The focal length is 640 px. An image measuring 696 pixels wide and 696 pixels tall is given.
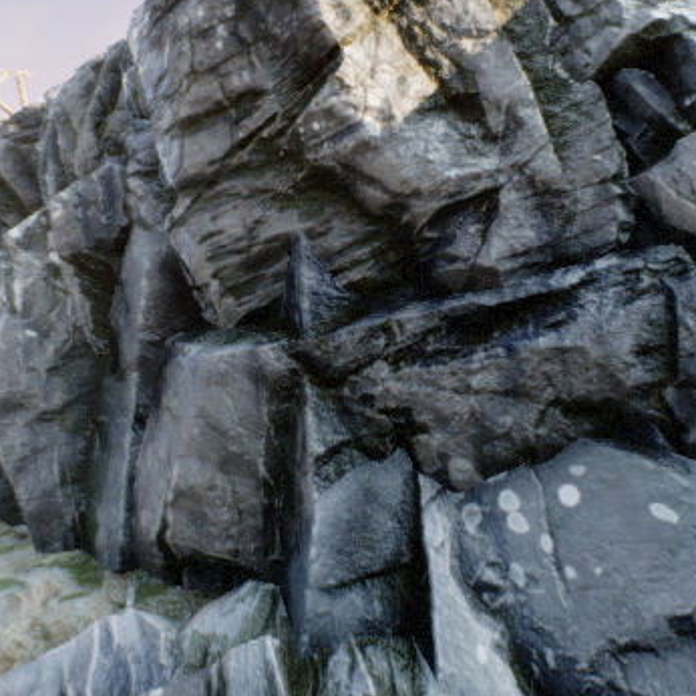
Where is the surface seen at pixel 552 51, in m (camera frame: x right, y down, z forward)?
(2.05, -2.99, 6.10)

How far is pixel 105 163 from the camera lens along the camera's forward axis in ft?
27.3

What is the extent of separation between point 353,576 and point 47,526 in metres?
4.85

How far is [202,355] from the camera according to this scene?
680 centimetres

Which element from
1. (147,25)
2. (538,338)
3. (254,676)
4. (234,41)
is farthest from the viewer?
(147,25)

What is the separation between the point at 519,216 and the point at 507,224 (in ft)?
0.49

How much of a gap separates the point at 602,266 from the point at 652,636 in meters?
3.00

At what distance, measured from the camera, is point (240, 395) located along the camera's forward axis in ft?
22.1

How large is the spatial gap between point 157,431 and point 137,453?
559mm

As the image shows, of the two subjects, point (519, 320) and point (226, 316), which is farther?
point (226, 316)

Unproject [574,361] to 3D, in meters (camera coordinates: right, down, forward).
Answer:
(2.03, 0.08, 5.81)

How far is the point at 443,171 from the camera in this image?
6070 millimetres

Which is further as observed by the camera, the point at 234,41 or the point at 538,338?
the point at 234,41

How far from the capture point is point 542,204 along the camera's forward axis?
618cm

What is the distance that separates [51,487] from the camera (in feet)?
28.7

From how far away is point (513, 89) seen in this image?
601 centimetres

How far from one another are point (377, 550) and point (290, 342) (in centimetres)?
208

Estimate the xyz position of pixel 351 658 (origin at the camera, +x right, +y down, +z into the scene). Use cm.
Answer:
(3, 244, 557)

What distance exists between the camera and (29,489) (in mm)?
8856

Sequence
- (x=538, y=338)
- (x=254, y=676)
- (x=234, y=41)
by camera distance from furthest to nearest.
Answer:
(x=234, y=41) > (x=538, y=338) > (x=254, y=676)

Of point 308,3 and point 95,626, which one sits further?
point 95,626

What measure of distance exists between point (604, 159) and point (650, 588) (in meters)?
3.71

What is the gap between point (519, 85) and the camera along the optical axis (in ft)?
19.7
